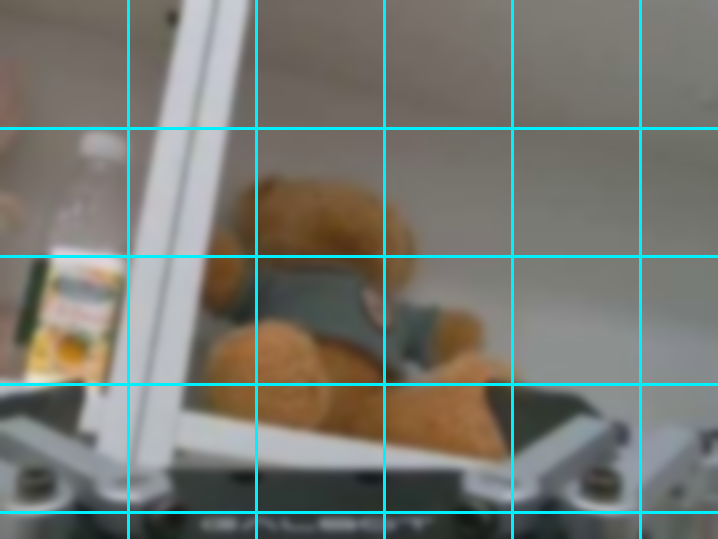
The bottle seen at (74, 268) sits 17.7 inches from the camera.
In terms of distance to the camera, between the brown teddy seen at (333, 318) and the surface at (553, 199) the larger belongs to the surface at (553, 199).
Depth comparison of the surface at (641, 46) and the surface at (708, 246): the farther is the surface at (708, 246).
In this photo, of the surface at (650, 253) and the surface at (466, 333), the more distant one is the surface at (650, 253).
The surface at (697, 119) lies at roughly 29.8 inches from the camera.
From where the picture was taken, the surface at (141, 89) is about 27.3 inches away.
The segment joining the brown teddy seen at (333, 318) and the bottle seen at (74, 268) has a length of 7.2 inches.
